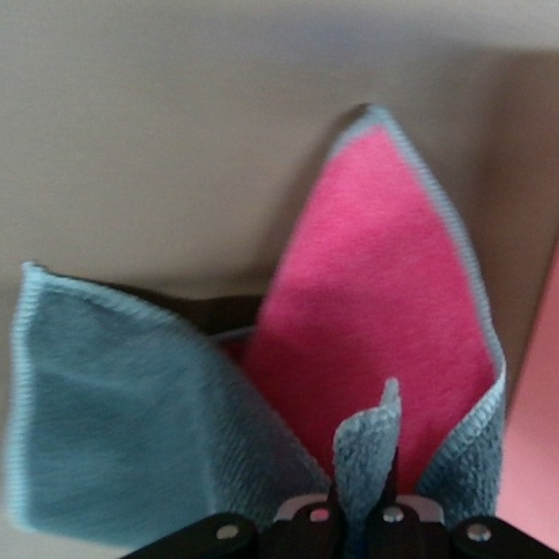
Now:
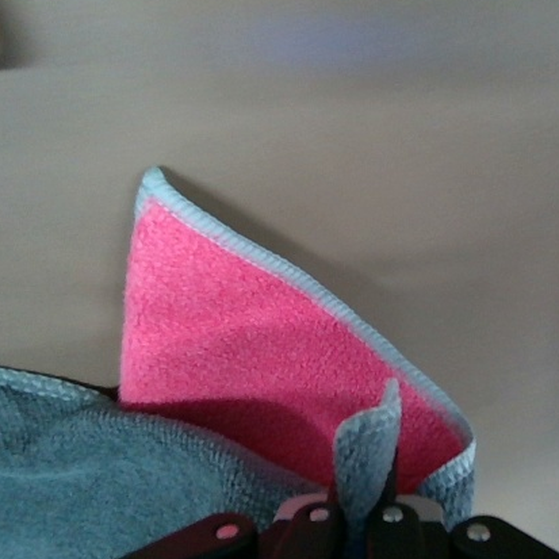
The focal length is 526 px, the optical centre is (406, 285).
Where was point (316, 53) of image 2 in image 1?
[119, 0]
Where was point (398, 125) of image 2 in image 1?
[206, 83]
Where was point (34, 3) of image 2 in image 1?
out of view
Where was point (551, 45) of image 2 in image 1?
[352, 29]
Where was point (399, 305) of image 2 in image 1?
[211, 260]
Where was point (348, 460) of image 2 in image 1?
on the gripper
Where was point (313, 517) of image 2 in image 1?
on the gripper
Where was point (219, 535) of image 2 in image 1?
on the gripper
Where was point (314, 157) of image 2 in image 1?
[119, 103]
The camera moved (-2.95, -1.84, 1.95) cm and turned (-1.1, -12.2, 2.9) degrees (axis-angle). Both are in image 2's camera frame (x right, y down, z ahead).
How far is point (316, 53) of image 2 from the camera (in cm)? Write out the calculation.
In image 1: (119, 0)
Lens distortion: small
With the camera's turn undone = (119, 0) rotated by (1.1, 12.2, -2.9) degrees = (236, 24)
Parallax in x = 236 - 316 = -80 px
Pixels from centre = 236 - 406 = -170 px
Depth = (focal length * move right - pixels from centre * move ahead) / parallax = (526 * (-2.95) - (-170) * 1.95) / (-80) = (-1551.7 - (-331.5)) / (-80) = -1220.2 / (-80) = 15.3 cm
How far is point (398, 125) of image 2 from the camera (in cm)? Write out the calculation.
In image 1: (206, 83)
Lens distortion: small
With the camera's turn undone = (206, 83) rotated by (1.1, 12.2, -2.9) degrees = (316, 90)
Parallax in x = 316 - 398 = -82 px
Pixels from centre = 316 - 406 = -90 px
Depth = (focal length * move right - pixels from centre * move ahead) / parallax = (526 * (-2.95) - (-90) * 1.95) / (-82) = (-1551.7 - (-175.5)) / (-82) = -1376.2 / (-82) = 16.8 cm
